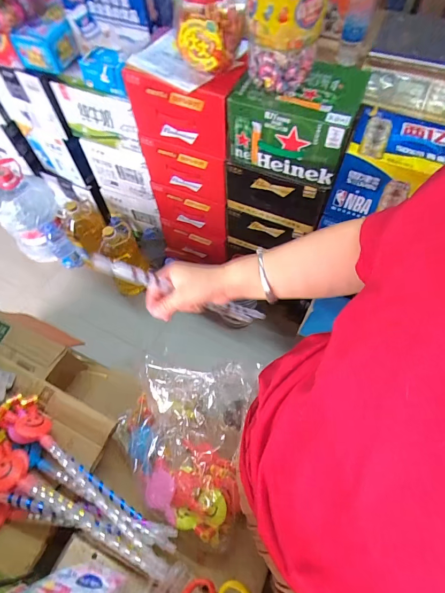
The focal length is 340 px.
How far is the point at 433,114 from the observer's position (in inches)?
32.33

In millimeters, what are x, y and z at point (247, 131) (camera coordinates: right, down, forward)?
(59, -382, 795)

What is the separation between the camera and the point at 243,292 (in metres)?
0.47

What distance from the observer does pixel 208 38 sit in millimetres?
730

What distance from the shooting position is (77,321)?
1.56 meters

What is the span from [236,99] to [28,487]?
847mm

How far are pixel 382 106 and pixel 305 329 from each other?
624 millimetres

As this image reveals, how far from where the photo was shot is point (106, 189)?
1.42 metres

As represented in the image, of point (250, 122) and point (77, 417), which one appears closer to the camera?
point (77, 417)

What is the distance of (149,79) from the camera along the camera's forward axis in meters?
0.84

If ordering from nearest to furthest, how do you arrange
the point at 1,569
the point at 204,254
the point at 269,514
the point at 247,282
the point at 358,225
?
the point at 269,514 < the point at 358,225 < the point at 247,282 < the point at 1,569 < the point at 204,254

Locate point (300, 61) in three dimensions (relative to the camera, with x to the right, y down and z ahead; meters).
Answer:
(0.173, -0.519, 0.760)

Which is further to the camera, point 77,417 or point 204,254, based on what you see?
point 204,254

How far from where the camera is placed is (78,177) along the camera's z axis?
144.5 cm

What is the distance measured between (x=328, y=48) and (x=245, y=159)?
533mm

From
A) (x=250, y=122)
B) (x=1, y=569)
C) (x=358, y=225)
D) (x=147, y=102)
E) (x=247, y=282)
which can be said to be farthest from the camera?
(x=147, y=102)

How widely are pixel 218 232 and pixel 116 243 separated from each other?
0.43 metres

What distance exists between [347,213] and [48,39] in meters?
1.02

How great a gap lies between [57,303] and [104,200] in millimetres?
507

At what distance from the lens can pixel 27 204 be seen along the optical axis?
1.44 m

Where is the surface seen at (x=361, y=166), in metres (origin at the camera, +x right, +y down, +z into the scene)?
(0.311, -0.289, 0.768)

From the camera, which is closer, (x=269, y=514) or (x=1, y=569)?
(x=269, y=514)

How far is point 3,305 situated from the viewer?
5.473 ft
